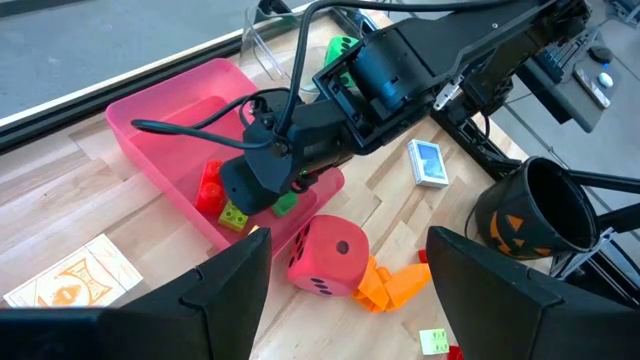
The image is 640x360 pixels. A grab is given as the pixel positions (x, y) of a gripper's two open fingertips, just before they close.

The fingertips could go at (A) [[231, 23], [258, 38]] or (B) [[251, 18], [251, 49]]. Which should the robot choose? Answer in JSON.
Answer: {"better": "A", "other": "finger_hits_object"}

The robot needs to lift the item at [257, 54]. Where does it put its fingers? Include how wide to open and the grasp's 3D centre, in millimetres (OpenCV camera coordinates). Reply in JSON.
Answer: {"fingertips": [[229, 22], [272, 43]], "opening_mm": 70, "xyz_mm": [-110, -231, 498]}

